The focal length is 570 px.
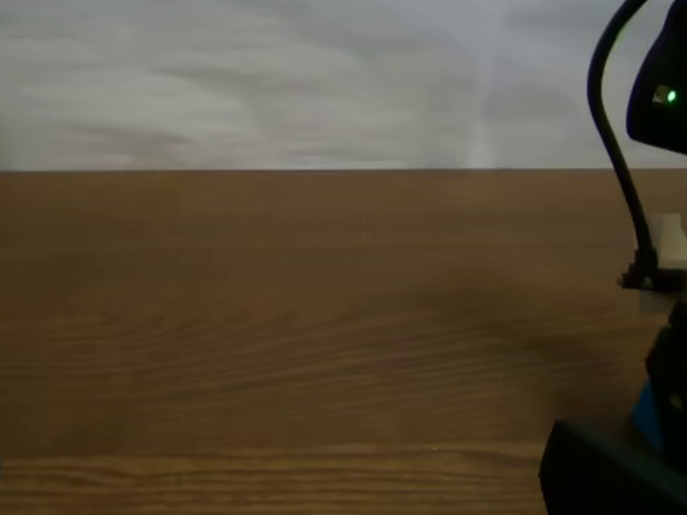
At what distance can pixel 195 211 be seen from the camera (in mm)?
540

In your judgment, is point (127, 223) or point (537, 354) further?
point (127, 223)

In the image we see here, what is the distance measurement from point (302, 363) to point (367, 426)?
2.47 inches

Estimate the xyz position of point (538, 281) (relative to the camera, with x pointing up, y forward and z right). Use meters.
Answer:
(-0.019, 0.484, 0.155)

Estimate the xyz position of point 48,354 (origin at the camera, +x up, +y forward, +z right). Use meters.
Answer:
(-0.065, 0.352, -0.194)

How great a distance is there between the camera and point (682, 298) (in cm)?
30.5

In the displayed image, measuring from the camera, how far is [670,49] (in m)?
0.24

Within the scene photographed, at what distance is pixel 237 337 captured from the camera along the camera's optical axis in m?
0.39

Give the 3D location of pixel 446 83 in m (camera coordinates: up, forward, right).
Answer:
(0.186, 0.622, 0.107)

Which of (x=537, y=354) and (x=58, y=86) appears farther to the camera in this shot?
(x=58, y=86)

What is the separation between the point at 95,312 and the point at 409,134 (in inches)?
15.70

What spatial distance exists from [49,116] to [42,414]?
374 millimetres

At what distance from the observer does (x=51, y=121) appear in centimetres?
56.4

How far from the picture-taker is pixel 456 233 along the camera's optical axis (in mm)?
542

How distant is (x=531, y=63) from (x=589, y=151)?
0.14 metres

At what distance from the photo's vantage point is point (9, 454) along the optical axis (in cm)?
28.6

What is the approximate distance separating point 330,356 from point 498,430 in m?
0.11

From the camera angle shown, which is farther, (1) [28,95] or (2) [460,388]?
(1) [28,95]

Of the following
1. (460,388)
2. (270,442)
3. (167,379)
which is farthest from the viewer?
(460,388)

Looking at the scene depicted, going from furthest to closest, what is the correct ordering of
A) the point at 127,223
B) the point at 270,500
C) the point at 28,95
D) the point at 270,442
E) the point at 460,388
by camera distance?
the point at 28,95 > the point at 127,223 > the point at 460,388 > the point at 270,442 > the point at 270,500

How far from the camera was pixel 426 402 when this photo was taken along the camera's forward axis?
35.5 cm

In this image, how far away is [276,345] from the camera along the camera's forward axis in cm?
38.5

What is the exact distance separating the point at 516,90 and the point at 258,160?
28.9 cm
